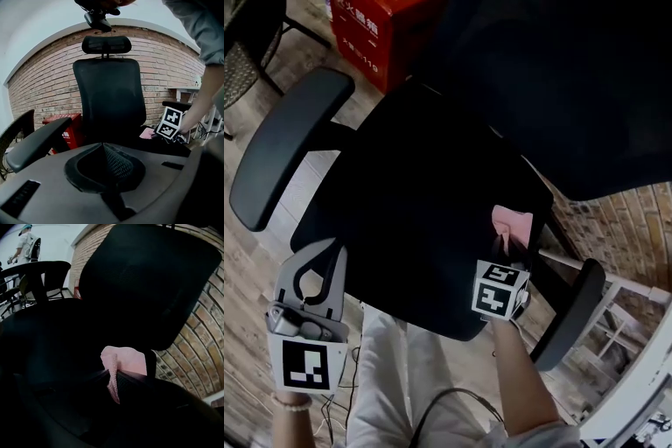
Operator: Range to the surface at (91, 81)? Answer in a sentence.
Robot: The camera's distance to the surface at (91, 81) comes out to 407mm.
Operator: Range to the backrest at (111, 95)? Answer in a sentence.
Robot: The camera's distance to the backrest at (111, 95) comes out to 437mm.
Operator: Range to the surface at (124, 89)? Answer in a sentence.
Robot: The camera's distance to the surface at (124, 89) comes out to 461mm.
